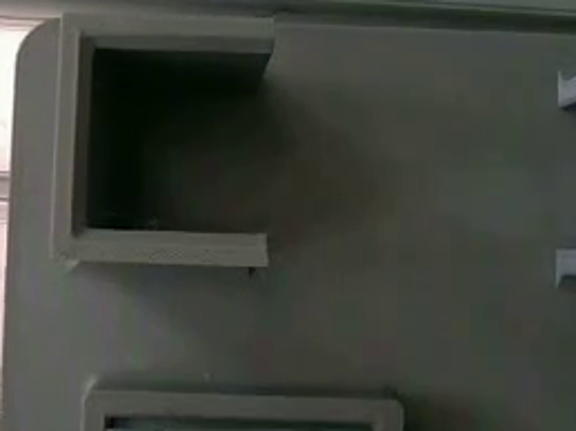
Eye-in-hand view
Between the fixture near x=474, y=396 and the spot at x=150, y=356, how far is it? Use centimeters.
6.4 cm
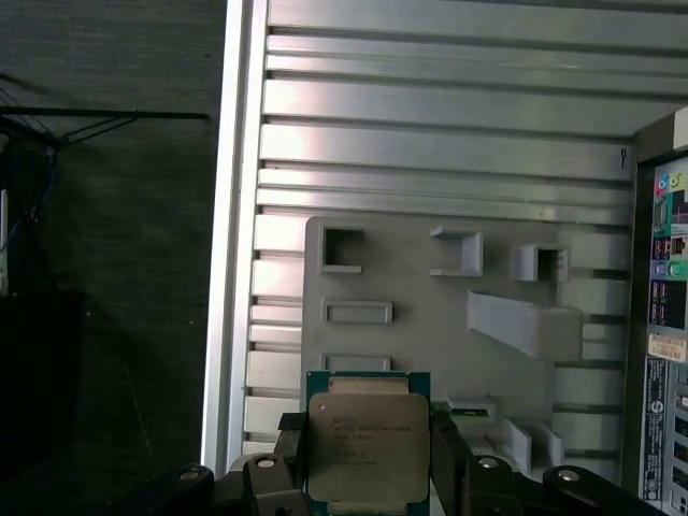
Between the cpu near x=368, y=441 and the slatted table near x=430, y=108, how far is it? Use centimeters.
30.9 cm
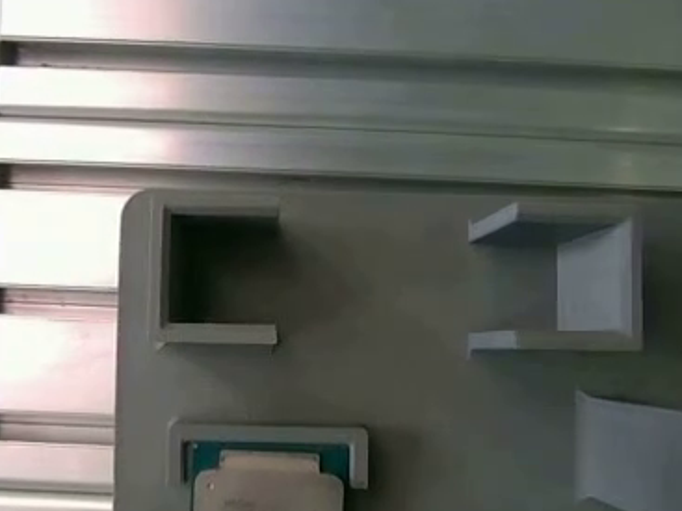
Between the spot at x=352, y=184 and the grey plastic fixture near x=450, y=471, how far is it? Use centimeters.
9.4 cm
